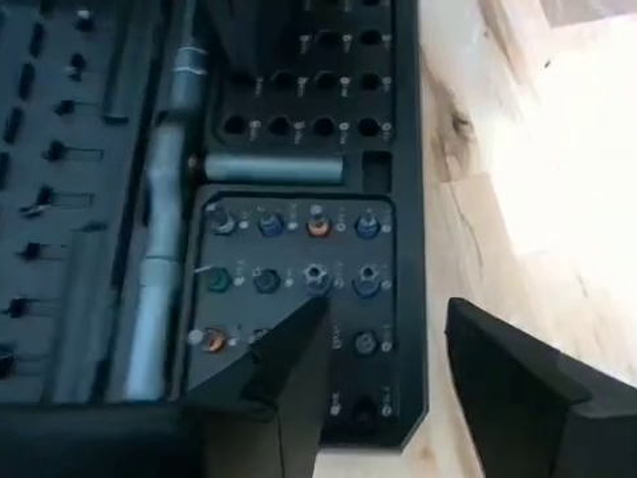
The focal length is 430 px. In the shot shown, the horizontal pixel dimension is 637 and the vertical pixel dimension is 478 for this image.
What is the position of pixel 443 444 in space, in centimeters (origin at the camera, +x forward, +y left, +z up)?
(13.5, -4.1, -6.6)

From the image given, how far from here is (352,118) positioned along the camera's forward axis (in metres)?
0.138

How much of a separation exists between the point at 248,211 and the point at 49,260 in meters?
0.061

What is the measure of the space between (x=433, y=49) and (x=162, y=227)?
0.128m

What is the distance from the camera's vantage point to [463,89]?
16.9 cm

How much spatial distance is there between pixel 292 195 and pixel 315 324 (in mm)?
57

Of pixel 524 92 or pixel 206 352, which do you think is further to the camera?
pixel 524 92

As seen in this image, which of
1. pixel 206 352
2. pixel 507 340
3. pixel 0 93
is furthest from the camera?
pixel 0 93

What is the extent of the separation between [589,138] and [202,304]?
15.3cm

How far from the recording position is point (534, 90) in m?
0.167

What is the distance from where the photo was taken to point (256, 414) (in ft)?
0.158

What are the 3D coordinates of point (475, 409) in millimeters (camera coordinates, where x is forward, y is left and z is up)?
(82, -31, -33)

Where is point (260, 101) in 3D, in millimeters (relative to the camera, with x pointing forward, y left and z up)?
(141, 19, 45)

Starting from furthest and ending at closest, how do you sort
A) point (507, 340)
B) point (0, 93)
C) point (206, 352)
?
point (0, 93) → point (206, 352) → point (507, 340)

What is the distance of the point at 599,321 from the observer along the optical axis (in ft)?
0.466

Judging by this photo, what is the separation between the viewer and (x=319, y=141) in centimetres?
13.6

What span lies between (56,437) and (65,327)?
0.101 m

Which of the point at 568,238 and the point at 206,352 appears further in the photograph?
the point at 568,238

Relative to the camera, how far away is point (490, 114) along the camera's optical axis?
0.542ft

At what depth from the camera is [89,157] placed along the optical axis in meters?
0.140

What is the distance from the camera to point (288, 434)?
0.062 meters

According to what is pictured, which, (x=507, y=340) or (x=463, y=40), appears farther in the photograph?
(x=463, y=40)

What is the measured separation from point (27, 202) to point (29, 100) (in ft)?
0.120
